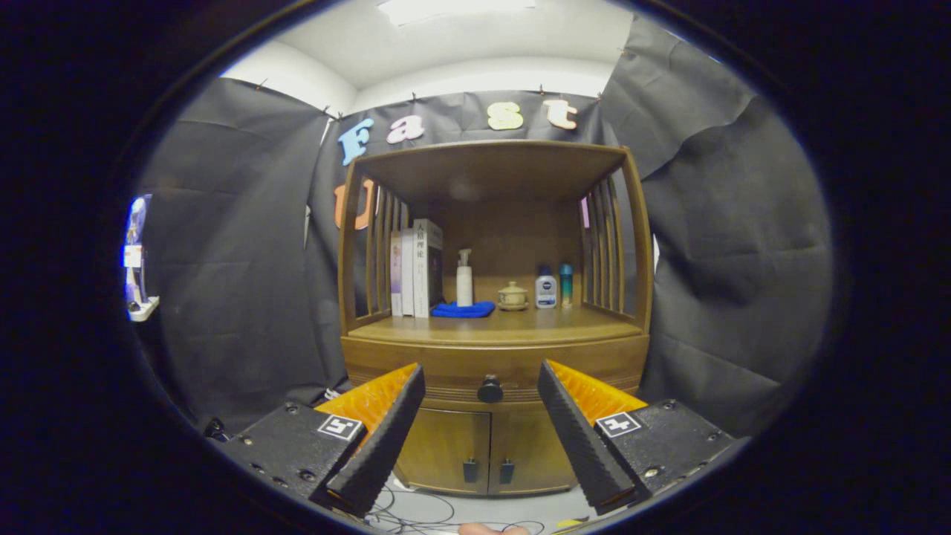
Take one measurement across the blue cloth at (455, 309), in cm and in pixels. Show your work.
True size: about 15.1 cm
Opposite edges: (433, 310), (493, 309)
Size in the image = sqrt((493 - 433)^2 + (310 - 309)^2) = 60 px
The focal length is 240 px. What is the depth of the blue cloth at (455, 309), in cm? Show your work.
Distance from the camera = focal length * true size / size in the image = 240 * 15.1 / 60 = 60.4 cm
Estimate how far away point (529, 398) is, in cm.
33.2
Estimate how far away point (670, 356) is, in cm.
69.6
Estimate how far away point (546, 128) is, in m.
1.108
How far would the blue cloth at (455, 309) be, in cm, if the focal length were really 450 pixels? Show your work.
Distance from the camera = focal length * true size / size in the image = 450 * 15.1 / 60 = 113.2 cm
